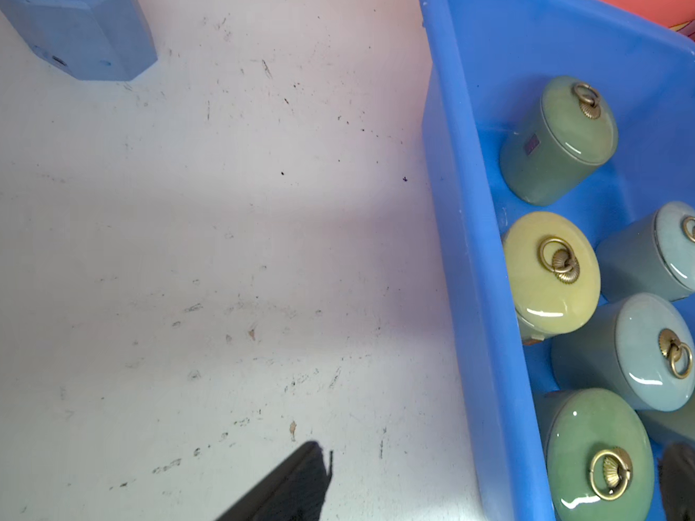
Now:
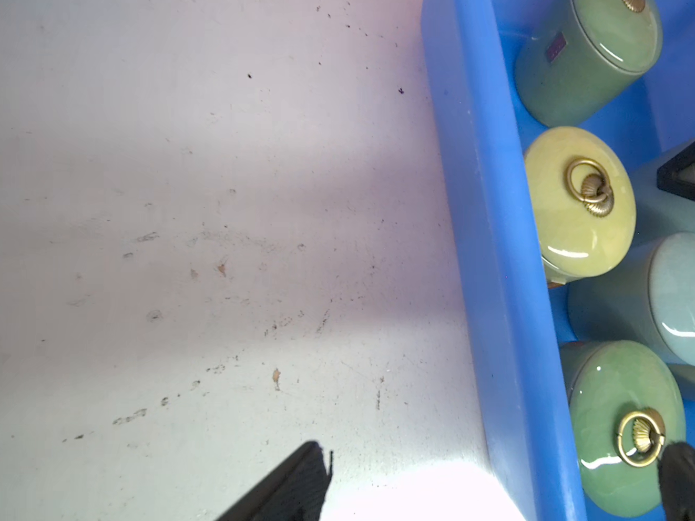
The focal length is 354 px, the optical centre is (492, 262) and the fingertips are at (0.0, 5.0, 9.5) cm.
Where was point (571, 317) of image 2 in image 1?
[554, 369]
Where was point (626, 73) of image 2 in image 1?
[588, 164]
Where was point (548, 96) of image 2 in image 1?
[527, 180]
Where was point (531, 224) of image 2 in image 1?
[509, 293]
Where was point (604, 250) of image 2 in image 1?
[573, 310]
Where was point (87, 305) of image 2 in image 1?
[140, 367]
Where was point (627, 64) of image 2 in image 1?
[588, 157]
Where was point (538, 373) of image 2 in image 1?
[515, 413]
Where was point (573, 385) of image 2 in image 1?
[550, 428]
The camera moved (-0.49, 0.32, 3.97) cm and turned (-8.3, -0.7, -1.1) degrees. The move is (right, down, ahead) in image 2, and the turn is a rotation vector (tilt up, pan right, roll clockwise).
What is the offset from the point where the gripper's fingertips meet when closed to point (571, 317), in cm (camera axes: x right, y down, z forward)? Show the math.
Match in image 1: (554, 369)
Lens distortion: small
With the camera's turn undone = (554, 369) rotated by (8.3, 0.7, 1.1) degrees = (555, 316)
Parallax in x = 555 - 571 = -16 px
Pixels from centre = 555 - 492 = 63 px
Depth = (focal length × move right - pixels from centre × move ahead) / parallax = (354 × (-0.49) - 63 × 3.97) / (-16) = (-173.46 - 250.11) / (-16) = -423.57 / (-16) = 26.5 cm
Right of the camera ≈ 5.9 cm
Down from the camera ≈ 3.8 cm
From the fingertips = (right, down, depth) - fingertips = (5.9, 3.8, 26.5) - (0.0, 5.0, 9.5) = (5.9, -1.2, 17.0) cm
Between the fingers? no
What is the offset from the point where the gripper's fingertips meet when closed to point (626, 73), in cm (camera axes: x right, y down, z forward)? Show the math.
Match in image 1: (588, 164)
Lens distortion: small, but non-square pixels can throw off triangulation
Depth ≈ 23.8 cm
Right of the camera ≈ 9.0 cm
Down from the camera ≈ -11.9 cm
From the fingertips = (right, down, depth) - fingertips = (9.0, -11.9, 23.8) - (0.0, 5.0, 9.5) = (9.0, -16.9, 14.3) cm
Between the fingers? no
